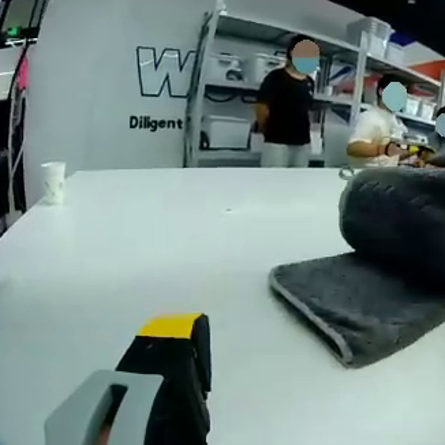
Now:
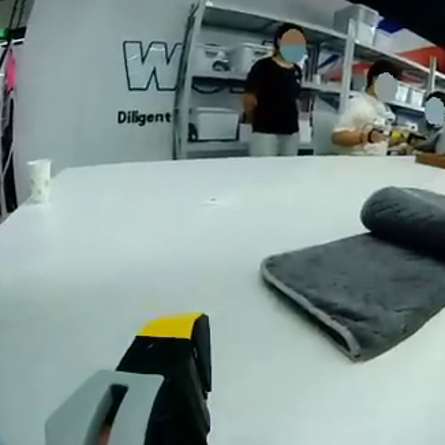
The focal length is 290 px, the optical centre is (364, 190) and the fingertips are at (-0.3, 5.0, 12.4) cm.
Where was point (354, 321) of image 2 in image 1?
[351, 330]
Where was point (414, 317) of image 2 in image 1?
[408, 330]
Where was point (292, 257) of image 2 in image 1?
[300, 267]
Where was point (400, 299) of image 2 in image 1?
[396, 312]
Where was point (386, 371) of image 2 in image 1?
[384, 381]
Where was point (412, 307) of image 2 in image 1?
[408, 321]
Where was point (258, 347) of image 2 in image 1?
[263, 353]
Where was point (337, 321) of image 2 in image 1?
[334, 329]
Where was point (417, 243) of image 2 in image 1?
[414, 254]
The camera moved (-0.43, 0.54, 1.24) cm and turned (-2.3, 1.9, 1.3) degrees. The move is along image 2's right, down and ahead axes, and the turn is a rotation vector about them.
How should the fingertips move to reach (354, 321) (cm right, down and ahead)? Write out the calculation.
Same point in image 1: (351, 330)
Lens distortion: too large to triangulate
Estimated depth ≈ 21.2 cm
Right of the camera ≈ -0.8 cm
Down from the camera ≈ 10.3 cm
From the fingertips = (right, down, depth) - fingertips = (-0.8, 10.3, 21.2) - (-0.3, 5.0, 12.4) = (-0.5, 5.3, 8.8) cm
Between the fingers? no
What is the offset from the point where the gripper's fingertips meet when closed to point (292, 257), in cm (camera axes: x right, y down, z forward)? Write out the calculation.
Same point in image 1: (300, 267)
Lens distortion: small
With the camera's turn undone = (300, 267) rotated by (2.3, -1.9, -1.3) degrees = (292, 257)
Shift in x = 292 - 292 = 0 px, too small to triangulate
Estimated depth ≈ 30.4 cm
Right of the camera ≈ -7.9 cm
Down from the camera ≈ 7.3 cm
From the fingertips = (right, down, depth) - fingertips = (-7.9, 7.3, 30.4) - (-0.3, 5.0, 12.4) = (-7.6, 2.3, 18.0) cm
Between the fingers? no
